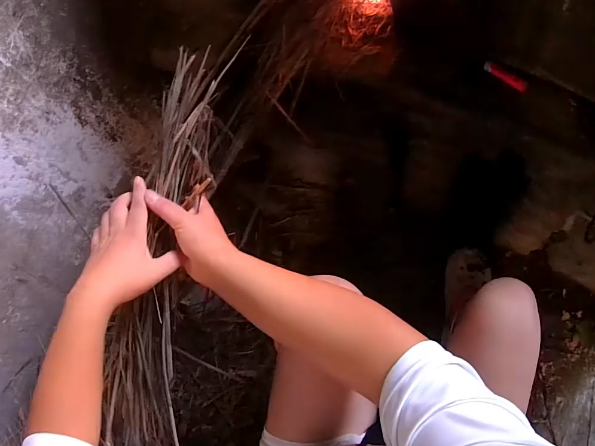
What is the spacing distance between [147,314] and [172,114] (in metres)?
0.237

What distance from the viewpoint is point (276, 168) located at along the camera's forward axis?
92.6cm

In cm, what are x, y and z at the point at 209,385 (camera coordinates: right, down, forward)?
(-19.4, 38.9, 79.6)

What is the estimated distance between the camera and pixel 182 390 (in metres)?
0.820

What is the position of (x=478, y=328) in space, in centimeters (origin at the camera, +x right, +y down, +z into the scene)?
(20.8, 10.9, 35.9)

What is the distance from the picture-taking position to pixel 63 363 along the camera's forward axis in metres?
0.275

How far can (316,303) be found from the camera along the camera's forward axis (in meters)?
0.332

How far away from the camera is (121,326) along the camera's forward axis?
39.0cm

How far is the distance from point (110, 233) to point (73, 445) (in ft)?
0.744

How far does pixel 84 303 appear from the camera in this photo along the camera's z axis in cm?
28.9

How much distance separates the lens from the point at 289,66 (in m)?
0.568

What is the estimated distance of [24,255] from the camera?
1.918ft

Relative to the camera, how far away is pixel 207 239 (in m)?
0.367

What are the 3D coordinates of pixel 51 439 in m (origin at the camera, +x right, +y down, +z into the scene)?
(-0.215, 0.206, 0.239)

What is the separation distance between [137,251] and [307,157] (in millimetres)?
630

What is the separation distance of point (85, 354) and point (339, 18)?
0.660 m
